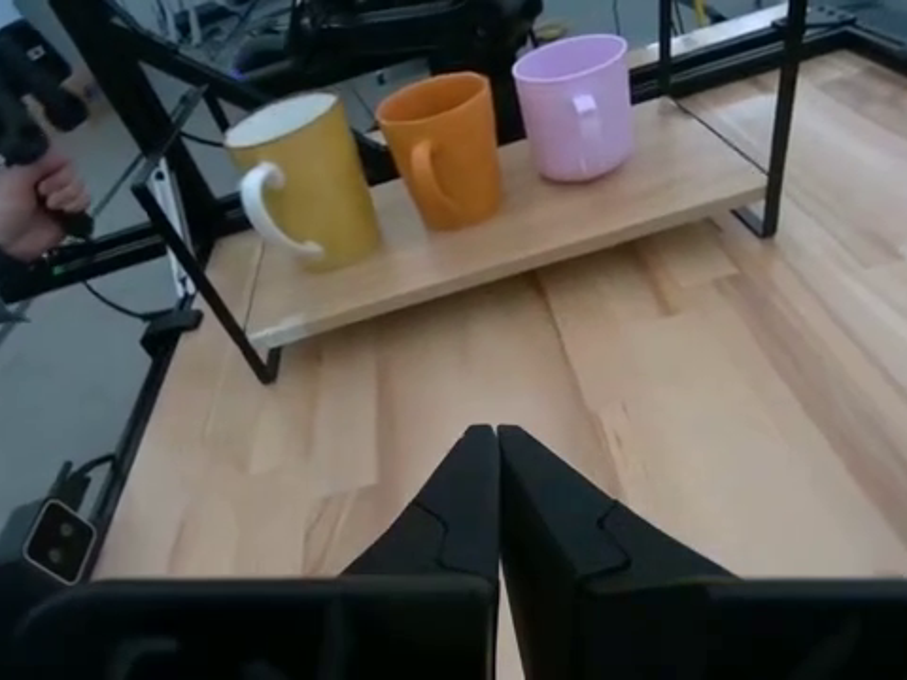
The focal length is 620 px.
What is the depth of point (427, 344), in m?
0.472
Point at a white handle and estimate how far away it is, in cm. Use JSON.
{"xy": [267, 176], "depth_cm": 43.0}
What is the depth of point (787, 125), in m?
0.400
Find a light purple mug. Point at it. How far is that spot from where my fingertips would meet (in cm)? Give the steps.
Where the fingertips would meet: at (503, 450), depth ≈ 10.9 cm
Light purple mug: at (573, 82), depth ≈ 43.0 cm
Forward = object depth - fingertip depth = 43.0 - 10.9 = 32.1 cm
Right of the fingertips ≈ 8.1 cm
Down from the fingertips ≈ -20.4 cm
Total distance = √(forward² + right² + down²) = √(32.1² + 8.1² + (-20.4)²) = 38.9 cm
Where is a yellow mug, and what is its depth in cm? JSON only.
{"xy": [305, 191], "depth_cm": 45.1}
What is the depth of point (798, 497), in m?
0.306
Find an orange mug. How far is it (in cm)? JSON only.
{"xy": [452, 129], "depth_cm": 43.3}
